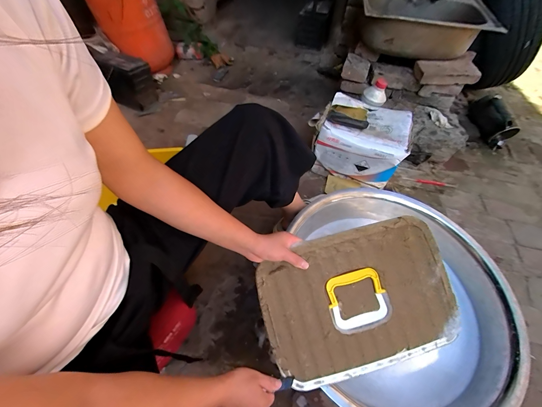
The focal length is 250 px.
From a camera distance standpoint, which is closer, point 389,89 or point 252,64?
point 389,89

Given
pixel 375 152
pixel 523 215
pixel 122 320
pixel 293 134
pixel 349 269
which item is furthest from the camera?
pixel 523 215

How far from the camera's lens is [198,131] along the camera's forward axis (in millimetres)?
1191

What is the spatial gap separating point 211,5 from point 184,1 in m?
0.255

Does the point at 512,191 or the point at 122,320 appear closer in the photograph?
the point at 122,320

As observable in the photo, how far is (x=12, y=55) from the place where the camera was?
0.184 meters

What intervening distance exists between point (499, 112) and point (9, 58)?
160.7cm

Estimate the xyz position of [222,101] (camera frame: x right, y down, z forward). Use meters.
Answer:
(-0.265, -0.550, 1.363)

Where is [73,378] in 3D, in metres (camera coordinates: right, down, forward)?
(-0.199, 0.176, 0.253)

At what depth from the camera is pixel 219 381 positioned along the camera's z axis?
390mm

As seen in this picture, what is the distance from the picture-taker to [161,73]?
143.5 centimetres

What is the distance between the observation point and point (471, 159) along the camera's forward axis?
48.10 inches

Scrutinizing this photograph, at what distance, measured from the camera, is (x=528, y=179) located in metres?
1.146

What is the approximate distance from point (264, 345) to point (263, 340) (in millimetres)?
12

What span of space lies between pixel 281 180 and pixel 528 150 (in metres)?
1.439

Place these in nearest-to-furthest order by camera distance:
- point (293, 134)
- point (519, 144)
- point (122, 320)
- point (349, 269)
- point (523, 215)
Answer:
1. point (122, 320)
2. point (349, 269)
3. point (293, 134)
4. point (523, 215)
5. point (519, 144)

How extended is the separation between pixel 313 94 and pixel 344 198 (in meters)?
0.913

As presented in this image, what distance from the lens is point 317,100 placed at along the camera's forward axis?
56.30 inches

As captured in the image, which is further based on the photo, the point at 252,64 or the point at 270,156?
the point at 252,64

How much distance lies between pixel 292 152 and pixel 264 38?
1494 mm

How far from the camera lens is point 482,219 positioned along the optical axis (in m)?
0.972

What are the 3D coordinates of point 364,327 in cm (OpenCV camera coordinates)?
(19.0, 25.1, 51.0)

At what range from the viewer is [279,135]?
52.8cm
